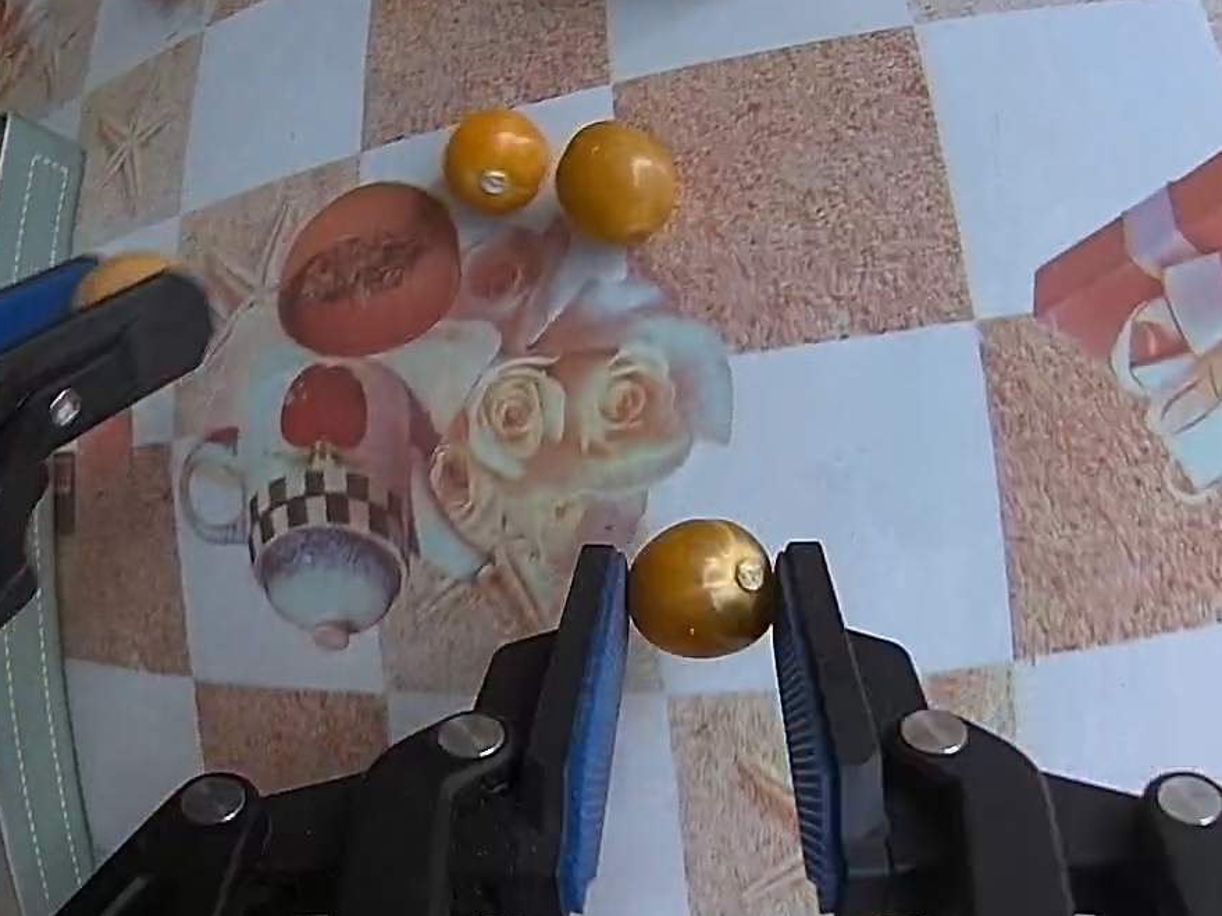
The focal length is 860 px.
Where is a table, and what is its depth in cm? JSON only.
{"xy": [1064, 186], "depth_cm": 15.4}
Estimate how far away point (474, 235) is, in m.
0.184
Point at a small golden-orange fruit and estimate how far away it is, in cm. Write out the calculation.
Pixel: (701, 588)
Opposite edges: (701, 519), (701, 659)
Size in pixels = 659 − 519 = 140 px
Physical size ≈ 2.0 cm
Distance from the camera = focal length × physical size ÷ size in pixels = 860 × 2.0 ÷ 140 = 12.3 cm
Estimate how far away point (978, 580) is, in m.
0.147
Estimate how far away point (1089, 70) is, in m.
0.156
